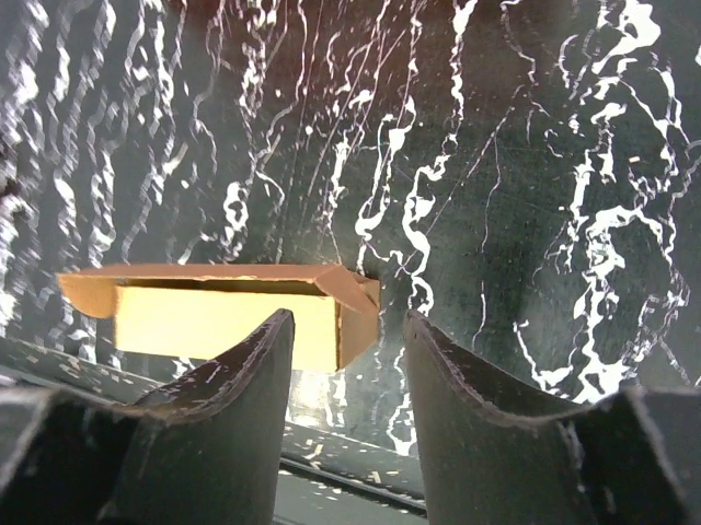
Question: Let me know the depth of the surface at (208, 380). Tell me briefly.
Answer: Maybe 86 millimetres.

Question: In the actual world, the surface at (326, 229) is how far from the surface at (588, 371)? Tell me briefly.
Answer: I'd say 230 millimetres.

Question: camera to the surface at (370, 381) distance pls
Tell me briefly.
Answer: About 355 millimetres.

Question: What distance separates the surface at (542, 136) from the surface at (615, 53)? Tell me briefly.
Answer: It's about 76 millimetres.

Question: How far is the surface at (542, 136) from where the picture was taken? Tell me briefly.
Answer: Maybe 322 millimetres.

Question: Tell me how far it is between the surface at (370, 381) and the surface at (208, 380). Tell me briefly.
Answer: Roughly 282 millimetres in a straight line.

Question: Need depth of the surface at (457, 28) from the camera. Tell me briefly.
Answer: 343 millimetres, roughly.

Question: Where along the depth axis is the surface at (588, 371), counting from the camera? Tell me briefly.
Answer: It's roughly 307 millimetres from the lens.

